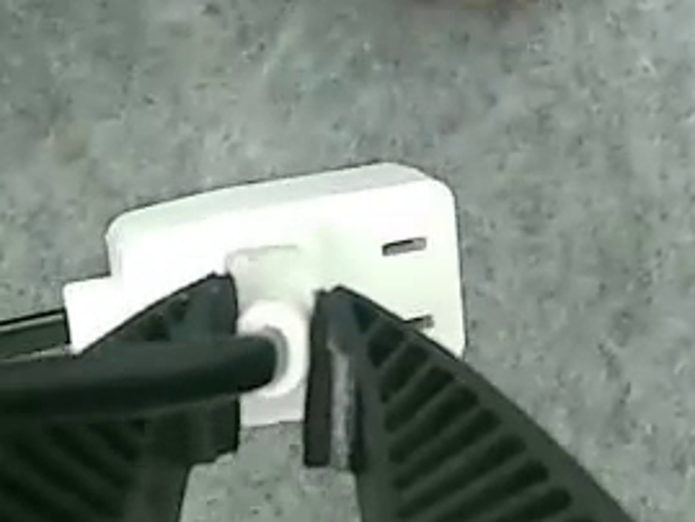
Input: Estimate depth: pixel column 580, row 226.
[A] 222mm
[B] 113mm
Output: A
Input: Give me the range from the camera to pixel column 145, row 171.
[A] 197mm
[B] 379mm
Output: A
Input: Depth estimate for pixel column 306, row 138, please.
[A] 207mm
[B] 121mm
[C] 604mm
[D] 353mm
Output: A
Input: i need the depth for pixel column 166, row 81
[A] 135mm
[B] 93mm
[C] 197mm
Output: C
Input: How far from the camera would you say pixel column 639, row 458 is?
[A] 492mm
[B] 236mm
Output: B
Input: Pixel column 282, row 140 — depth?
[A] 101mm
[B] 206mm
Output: B
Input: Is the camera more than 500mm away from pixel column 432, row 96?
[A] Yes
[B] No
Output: B
